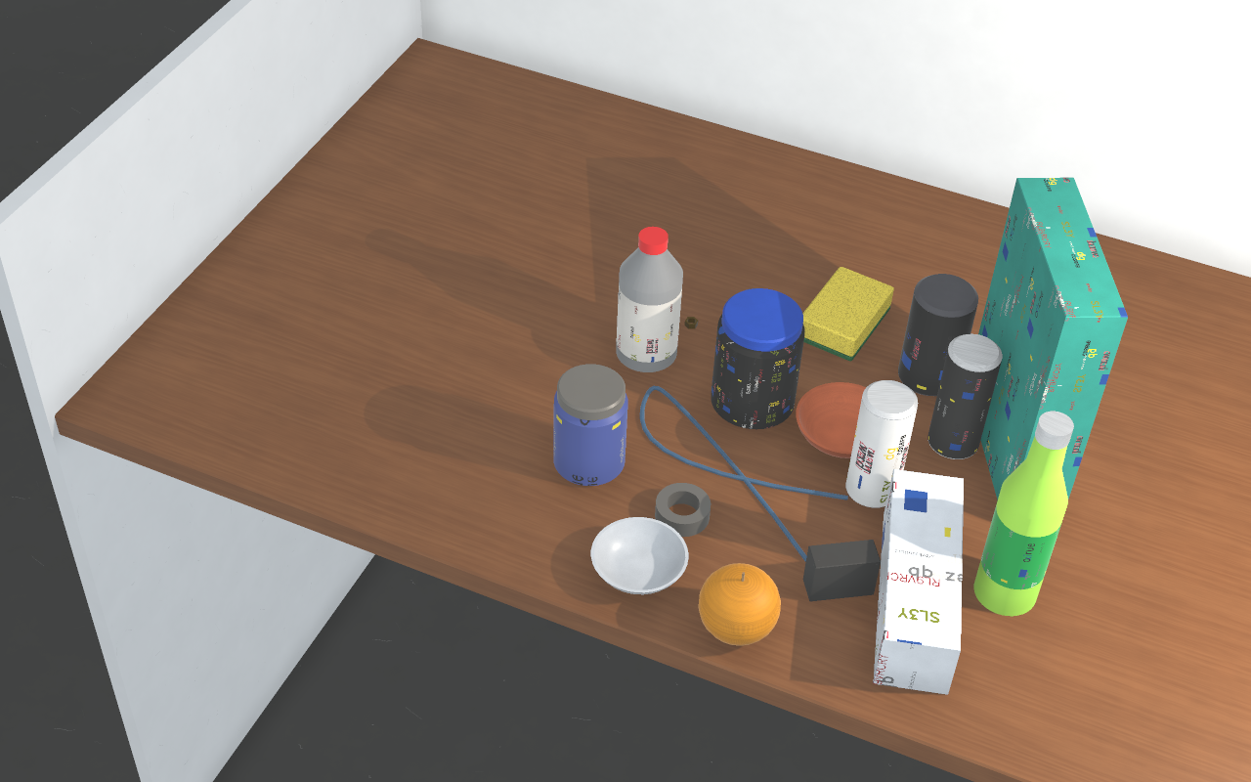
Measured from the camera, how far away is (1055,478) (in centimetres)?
151.6

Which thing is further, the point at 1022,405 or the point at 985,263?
the point at 985,263

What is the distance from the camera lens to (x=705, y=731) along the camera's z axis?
2.499 m

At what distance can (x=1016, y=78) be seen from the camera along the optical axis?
197.3cm

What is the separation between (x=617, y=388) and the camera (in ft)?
5.481

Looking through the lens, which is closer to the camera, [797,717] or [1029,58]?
[1029,58]

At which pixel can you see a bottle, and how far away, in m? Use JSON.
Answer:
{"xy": [649, 304], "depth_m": 1.776}

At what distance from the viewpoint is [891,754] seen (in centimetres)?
248.3

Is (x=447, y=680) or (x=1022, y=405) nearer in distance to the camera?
(x=1022, y=405)

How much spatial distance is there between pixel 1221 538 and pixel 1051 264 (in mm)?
363

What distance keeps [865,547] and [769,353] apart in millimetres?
223

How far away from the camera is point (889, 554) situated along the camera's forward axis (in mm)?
1589

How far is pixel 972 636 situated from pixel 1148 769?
19.5 cm

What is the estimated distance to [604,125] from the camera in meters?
2.156

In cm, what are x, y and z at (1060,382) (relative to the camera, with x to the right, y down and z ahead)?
(39.6, -0.8, 156.7)

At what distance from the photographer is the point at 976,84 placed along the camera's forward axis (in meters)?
1.999

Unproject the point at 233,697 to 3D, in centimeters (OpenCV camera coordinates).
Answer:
(-54.3, 42.4, 238.7)

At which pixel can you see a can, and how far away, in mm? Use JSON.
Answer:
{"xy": [934, 328], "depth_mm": 1764}

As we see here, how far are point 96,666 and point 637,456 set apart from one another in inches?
45.91
